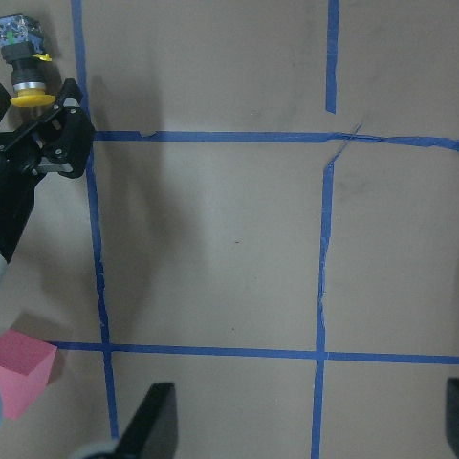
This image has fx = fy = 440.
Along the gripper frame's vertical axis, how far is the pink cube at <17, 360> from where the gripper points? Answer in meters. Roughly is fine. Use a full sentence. The TCP, moving up or down in the gripper's own frame to center on the pink cube at <17, 360>, needs to go 0.11 m down.
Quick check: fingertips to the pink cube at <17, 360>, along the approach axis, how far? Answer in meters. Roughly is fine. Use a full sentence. In the gripper's forward direction, the gap from the tips to the pink cube at <17, 360> measures 0.30 m.
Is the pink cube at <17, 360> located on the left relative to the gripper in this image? yes
